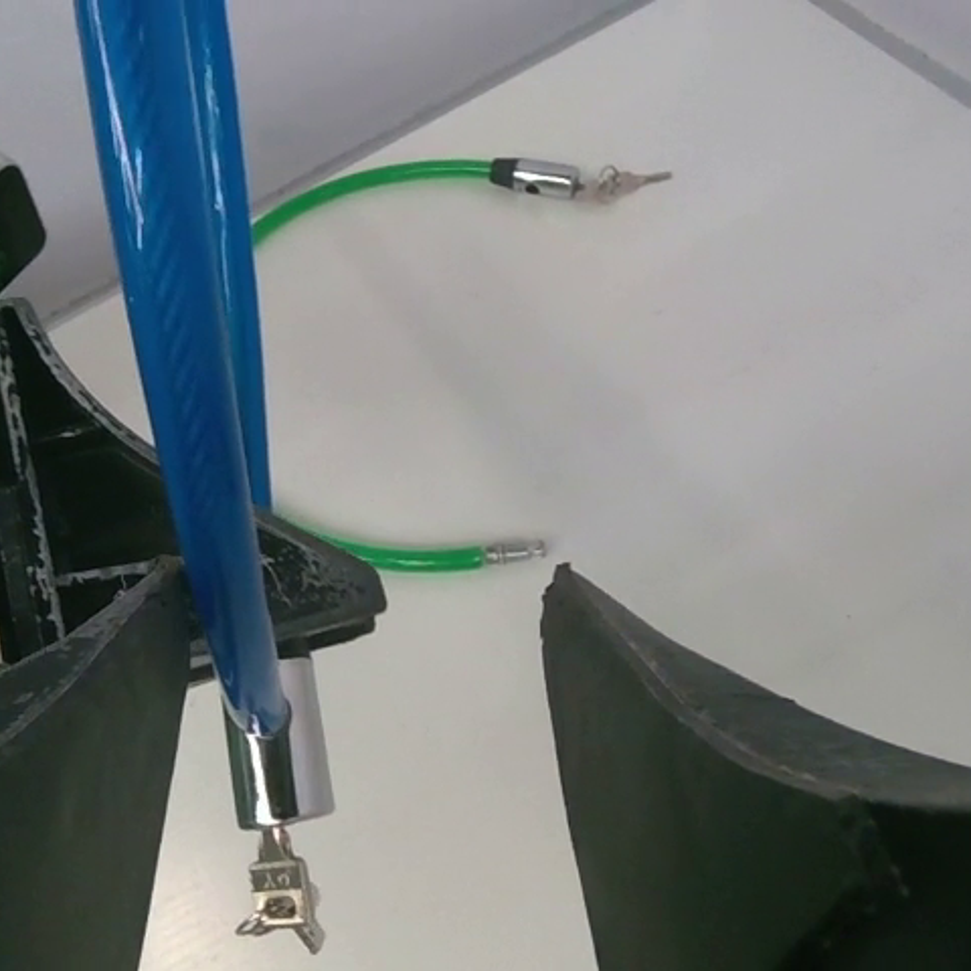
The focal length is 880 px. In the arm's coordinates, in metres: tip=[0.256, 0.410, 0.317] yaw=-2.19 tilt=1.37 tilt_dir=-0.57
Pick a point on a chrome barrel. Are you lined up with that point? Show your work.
Chrome barrel: pixel (278, 753)
Going straight down, the gripper lands at: (507, 809)
Offset right in the picture: about -0.039 m
Offset up in the picture: about -0.014 m (as if seen from straight overhead; perspective puts the point's pixel above the landing spot)
Picture right, in the arm's axes = (cos(yaw), sin(yaw)) = (cos(-2.19), sin(-2.19)) = (-0.580, -0.814)
Picture up, in the arm's axes = (-sin(yaw), cos(yaw)) = (0.814, -0.580)
Move = offset right * picture right + offset up * picture up = -0.039 * (-0.580, -0.814) + (-0.014) * (0.814, -0.580) = (0.011, 0.040) m
Goal = tip + move = (0.256, 0.410) + (0.011, 0.040) = (0.267, 0.450) m
Length of the move = sqrt(0.011^2 + 0.040^2) = 0.041 m
Lined up (within 0.02 m)? 0.041 >= 0.02, so no
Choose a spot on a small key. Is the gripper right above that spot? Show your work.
Small key: pixel (282, 901)
Going straight down, the gripper lands at: (507, 809)
Offset right in the picture: about -0.042 m
Offset up in the picture: about -0.047 m
Picture right, in the arm's axes = (cos(yaw), sin(yaw)) = (cos(-2.19), sin(-2.19)) = (-0.580, -0.814)
Picture up, in the arm's axes = (-sin(yaw), cos(yaw)) = (0.814, -0.580)
Move = offset right * picture right + offset up * picture up = -0.042 * (-0.580, -0.814) + (-0.047) * (0.814, -0.580) = (-0.014, 0.061) m
Goal = tip + move = (0.256, 0.410) + (-0.014, 0.061) = (0.242, 0.471) m
Length of the move = sqrt((-0.014)^2 + 0.061^2) = 0.063 m
Lined up (within 0.02 m)? 0.063 >= 0.02, so no
